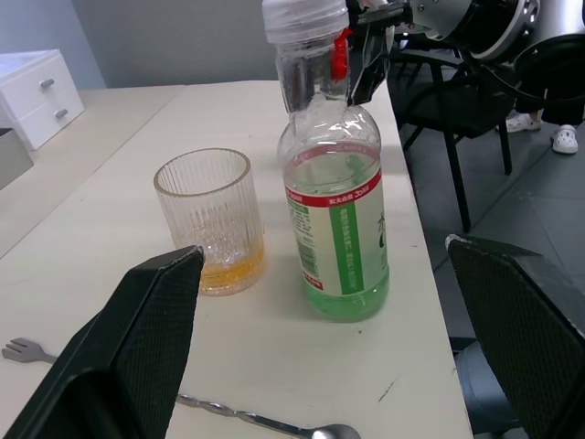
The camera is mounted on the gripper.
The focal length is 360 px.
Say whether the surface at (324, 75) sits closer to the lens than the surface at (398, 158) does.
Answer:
Yes
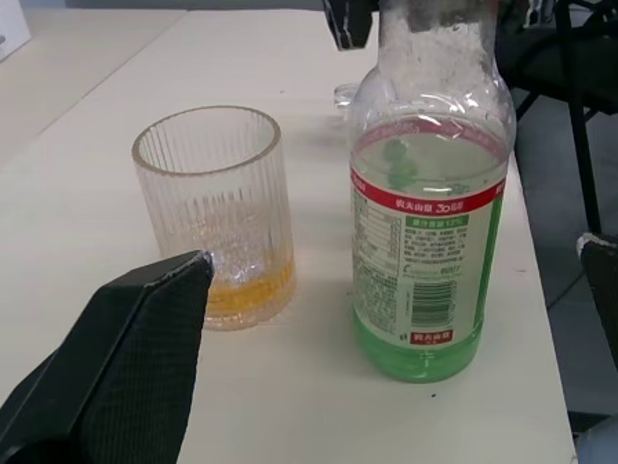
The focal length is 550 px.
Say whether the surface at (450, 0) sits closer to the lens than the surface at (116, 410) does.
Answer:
No
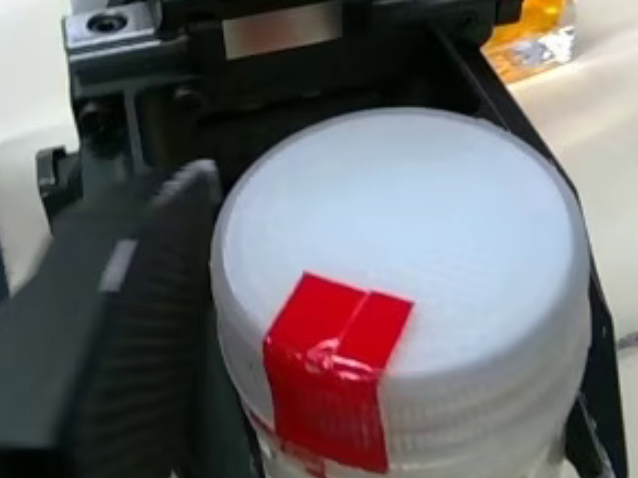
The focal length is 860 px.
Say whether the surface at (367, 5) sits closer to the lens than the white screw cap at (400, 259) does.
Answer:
No
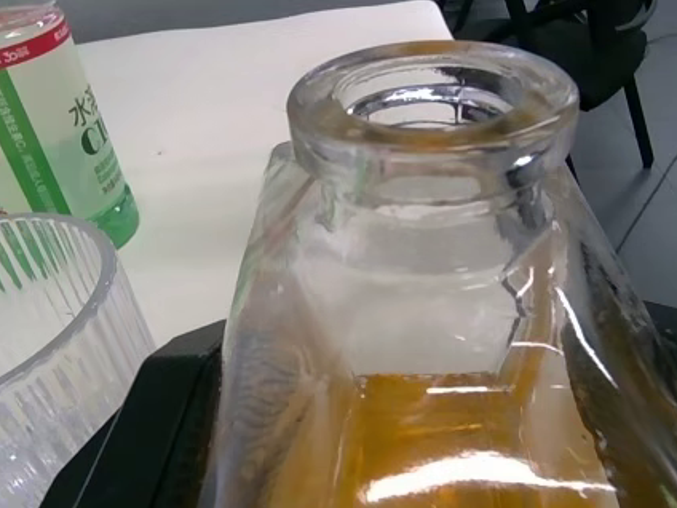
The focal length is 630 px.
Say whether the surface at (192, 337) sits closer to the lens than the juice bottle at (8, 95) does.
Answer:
Yes
